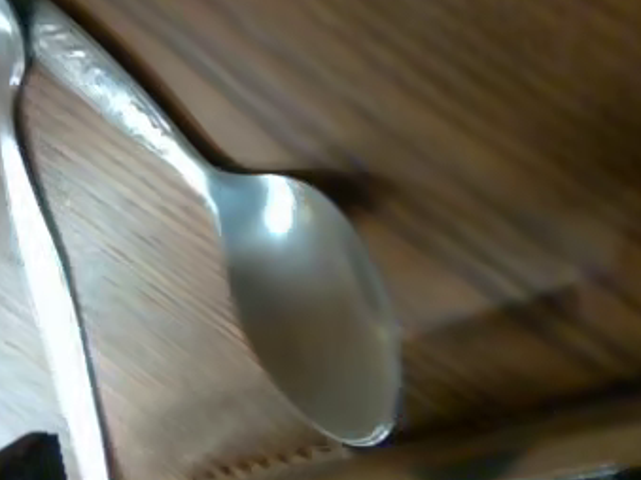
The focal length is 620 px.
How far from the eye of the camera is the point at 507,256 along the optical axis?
0.09m

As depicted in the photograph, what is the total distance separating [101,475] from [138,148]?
82 mm

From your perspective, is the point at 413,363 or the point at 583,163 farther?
the point at 413,363

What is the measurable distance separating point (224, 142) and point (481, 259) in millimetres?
45

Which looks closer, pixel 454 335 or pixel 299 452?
pixel 454 335

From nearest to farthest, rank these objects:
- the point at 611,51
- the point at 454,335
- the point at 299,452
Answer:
1. the point at 611,51
2. the point at 454,335
3. the point at 299,452

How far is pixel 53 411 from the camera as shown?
14.1 centimetres

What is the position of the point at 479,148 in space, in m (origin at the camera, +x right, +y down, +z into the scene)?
(0.022, -0.013, 0.087)

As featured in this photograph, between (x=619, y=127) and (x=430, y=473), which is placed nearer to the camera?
(x=619, y=127)

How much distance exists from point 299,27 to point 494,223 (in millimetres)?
40

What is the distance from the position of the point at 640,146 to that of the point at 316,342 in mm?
56

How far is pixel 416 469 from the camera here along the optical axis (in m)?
0.10

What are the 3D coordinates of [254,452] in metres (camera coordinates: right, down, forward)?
(-0.013, 0.043, 0.124)

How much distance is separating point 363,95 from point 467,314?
3.7cm

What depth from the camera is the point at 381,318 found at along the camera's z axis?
0.10 m

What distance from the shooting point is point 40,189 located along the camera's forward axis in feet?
0.39

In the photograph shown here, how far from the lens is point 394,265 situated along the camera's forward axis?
3.86 inches

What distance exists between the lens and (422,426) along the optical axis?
10.7 cm

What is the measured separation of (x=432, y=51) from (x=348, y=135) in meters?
0.02

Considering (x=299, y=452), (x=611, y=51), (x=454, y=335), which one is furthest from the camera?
(x=299, y=452)

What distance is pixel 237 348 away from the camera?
0.379ft

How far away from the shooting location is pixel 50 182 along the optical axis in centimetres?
11.7

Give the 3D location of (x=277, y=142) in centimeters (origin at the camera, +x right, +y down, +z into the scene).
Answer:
(-0.7, -1.5, 9.7)
